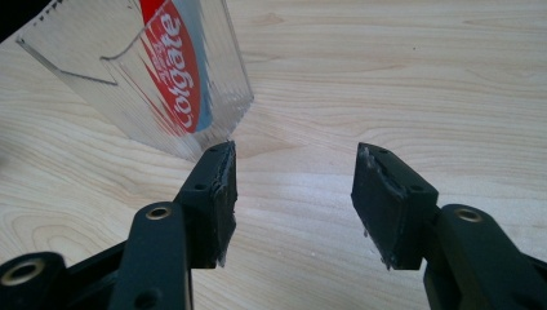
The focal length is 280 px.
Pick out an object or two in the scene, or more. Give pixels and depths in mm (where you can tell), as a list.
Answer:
- clear plastic holder (213, 109)
- tube (176, 71): 164 mm

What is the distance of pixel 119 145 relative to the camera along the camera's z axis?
257mm

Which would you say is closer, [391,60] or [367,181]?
[367,181]

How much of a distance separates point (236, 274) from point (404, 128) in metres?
0.15

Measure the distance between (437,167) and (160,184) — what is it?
0.20m

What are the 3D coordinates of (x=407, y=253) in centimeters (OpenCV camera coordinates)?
(3.7, 2.7, 7.7)

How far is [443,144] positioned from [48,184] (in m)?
0.32

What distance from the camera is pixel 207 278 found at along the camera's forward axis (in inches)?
6.70

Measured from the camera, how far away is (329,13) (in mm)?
297

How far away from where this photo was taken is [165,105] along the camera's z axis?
16.6 cm

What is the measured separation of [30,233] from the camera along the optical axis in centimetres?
22.4

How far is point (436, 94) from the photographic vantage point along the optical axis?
0.21 meters

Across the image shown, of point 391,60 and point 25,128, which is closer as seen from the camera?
point 391,60

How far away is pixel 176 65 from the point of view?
0.16 meters

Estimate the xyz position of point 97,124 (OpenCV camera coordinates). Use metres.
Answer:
(-0.178, -0.031, 0.282)

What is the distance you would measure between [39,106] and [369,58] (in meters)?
0.37

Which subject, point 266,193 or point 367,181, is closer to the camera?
point 367,181

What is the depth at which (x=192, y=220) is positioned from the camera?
0.07 metres
